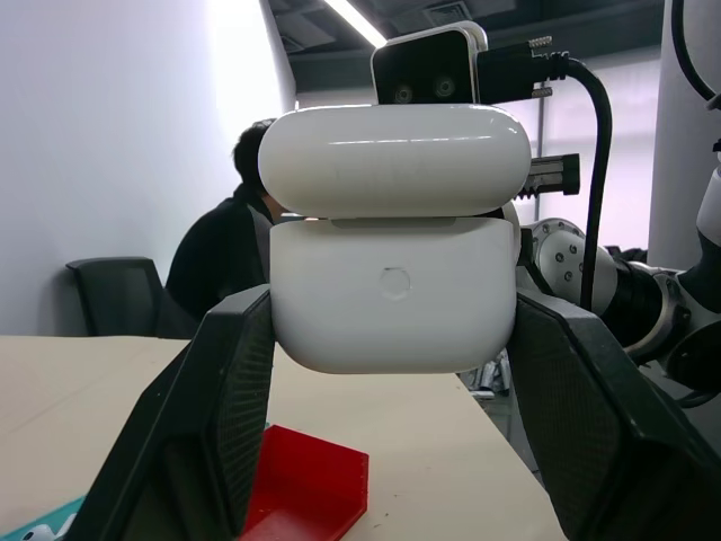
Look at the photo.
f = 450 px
does the surface at <352, 253> exceed 5 cm in distance from the camera
True or false? True
What's the distance between the white case at <393, 304> and the surface at <311, 231> (cm)? 2.2
How far from the camera would you say the white case at <393, 304> is (cm)? 8.6
